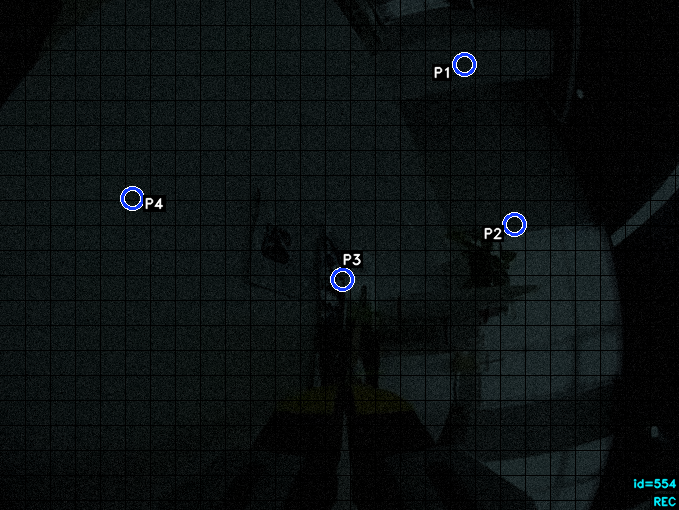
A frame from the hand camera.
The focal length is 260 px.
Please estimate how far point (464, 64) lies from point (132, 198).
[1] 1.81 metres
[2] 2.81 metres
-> 2
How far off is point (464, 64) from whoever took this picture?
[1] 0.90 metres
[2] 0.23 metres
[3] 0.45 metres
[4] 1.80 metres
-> 4
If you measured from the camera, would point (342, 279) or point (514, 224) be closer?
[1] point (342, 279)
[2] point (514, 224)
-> 1
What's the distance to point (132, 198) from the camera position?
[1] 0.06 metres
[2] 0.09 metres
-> 2
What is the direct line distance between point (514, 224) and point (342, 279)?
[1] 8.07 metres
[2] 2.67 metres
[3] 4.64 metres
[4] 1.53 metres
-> 2
